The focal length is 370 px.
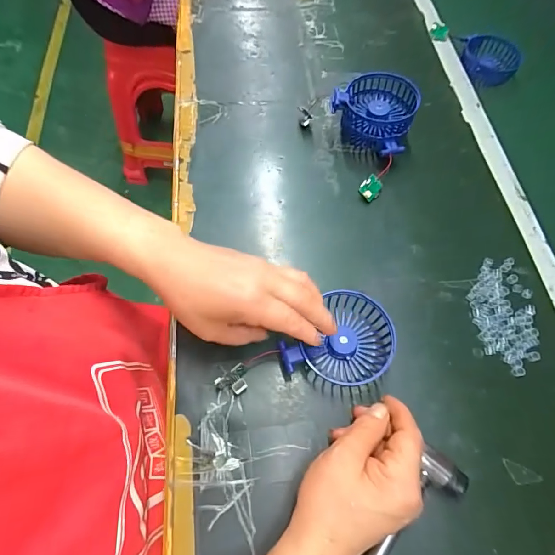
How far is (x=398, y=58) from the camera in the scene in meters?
0.613

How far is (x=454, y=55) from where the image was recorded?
0.583 m

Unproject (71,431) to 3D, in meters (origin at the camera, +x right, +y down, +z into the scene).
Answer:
(-0.117, 0.088, 0.208)

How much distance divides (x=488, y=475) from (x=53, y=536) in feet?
1.076

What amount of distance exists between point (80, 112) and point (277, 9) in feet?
4.174

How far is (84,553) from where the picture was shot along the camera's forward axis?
0.215 m

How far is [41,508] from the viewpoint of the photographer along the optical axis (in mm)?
194

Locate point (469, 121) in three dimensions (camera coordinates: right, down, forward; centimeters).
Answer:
(26.2, -21.2, 49.7)

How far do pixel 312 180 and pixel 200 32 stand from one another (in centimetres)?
34.3

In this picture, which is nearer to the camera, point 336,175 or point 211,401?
point 211,401

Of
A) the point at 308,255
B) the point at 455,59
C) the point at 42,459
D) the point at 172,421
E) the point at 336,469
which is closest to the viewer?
the point at 42,459

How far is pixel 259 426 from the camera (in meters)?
0.331

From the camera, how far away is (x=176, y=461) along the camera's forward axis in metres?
0.316

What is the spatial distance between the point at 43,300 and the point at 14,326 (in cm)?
3.8

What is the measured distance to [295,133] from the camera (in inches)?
19.00

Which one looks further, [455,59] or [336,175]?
[455,59]

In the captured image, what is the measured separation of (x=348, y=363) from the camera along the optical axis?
1.160 ft

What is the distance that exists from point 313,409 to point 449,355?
5.72 inches

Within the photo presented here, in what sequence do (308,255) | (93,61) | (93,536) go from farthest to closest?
1. (93,61)
2. (308,255)
3. (93,536)

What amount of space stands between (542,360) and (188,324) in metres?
0.340

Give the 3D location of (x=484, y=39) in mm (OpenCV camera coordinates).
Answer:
(322, -371, 571)

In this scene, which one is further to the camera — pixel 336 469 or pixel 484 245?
pixel 484 245

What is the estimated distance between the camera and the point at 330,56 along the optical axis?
21.80 inches
